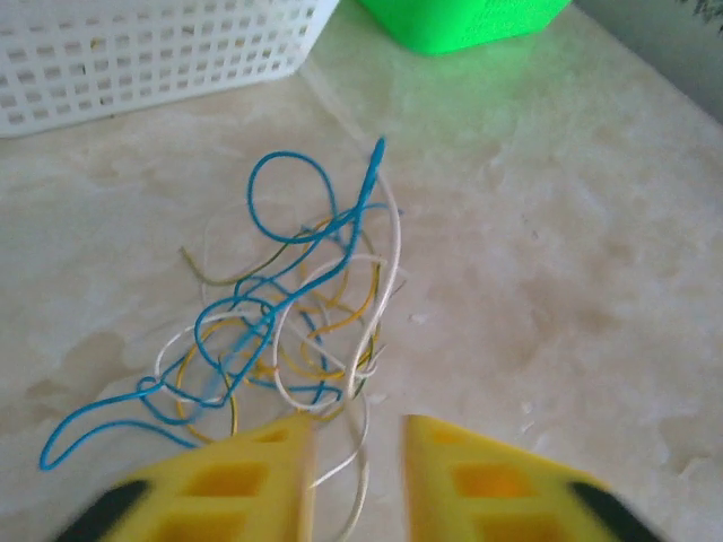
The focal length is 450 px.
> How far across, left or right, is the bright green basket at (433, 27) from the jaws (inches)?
2.3 in right
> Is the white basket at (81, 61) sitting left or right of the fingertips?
left
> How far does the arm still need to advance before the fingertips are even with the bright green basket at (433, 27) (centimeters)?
roughly 31.6 cm
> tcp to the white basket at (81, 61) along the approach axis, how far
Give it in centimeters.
roughly 15.2 cm
